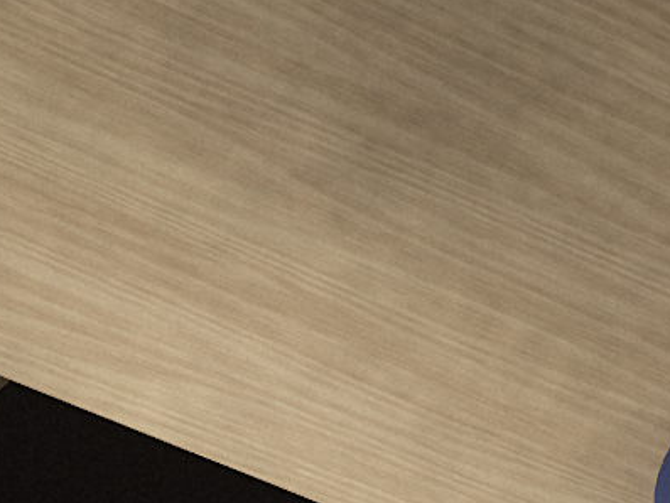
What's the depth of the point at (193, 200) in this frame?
That's 10.7 in.
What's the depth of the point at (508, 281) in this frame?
That's 11.3 in.
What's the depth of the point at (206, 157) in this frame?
That's 10.6 in.
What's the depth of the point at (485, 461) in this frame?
That's 11.9 in.
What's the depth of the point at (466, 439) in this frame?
That's 11.8 in.
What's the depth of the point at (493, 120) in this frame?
That's 10.8 in.
